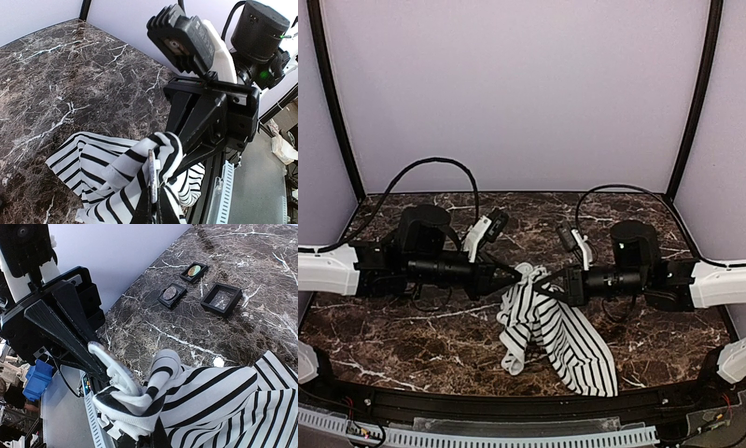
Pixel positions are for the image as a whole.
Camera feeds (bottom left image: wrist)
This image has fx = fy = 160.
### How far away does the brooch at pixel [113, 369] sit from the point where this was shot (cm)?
roughly 9 cm

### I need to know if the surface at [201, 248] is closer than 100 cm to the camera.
yes

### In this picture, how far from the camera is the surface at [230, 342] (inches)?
roughly 10 in

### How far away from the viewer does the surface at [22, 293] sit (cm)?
roughly 11 cm

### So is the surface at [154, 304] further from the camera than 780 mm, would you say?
no

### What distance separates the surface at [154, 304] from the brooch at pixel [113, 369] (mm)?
roughly 401 mm

